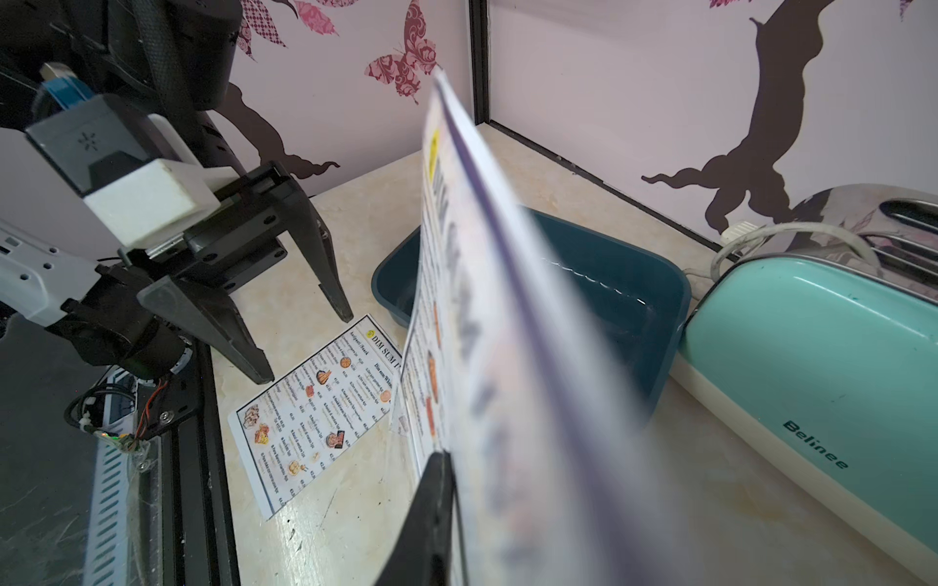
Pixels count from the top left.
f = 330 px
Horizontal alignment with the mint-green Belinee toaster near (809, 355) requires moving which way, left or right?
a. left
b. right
b
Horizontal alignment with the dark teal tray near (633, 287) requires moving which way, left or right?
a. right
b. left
a
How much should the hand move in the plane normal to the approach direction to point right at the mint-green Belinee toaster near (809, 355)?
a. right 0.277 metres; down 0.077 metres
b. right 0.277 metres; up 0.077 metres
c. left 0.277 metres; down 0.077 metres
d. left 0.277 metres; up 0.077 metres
a
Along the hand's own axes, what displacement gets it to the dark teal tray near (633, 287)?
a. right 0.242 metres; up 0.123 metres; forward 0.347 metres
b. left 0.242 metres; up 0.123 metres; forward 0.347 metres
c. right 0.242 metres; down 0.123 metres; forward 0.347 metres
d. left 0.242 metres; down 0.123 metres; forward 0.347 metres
c
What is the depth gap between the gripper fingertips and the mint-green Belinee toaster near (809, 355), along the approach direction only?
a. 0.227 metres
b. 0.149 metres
b
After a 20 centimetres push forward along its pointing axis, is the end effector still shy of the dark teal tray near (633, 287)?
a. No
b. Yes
b
